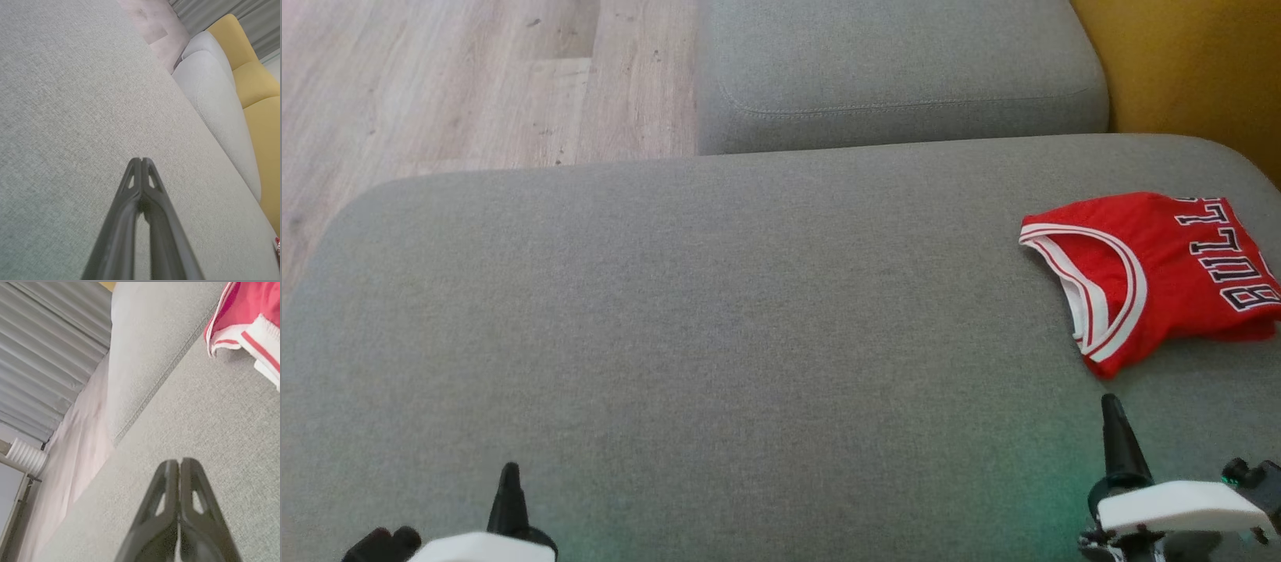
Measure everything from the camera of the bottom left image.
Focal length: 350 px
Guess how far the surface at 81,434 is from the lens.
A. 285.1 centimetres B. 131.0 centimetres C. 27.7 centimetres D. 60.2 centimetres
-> A
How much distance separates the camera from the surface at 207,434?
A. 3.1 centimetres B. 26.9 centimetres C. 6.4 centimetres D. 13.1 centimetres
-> B
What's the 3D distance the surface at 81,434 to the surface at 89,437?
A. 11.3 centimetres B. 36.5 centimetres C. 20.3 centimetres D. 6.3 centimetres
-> B
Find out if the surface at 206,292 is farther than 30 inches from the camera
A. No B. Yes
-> A
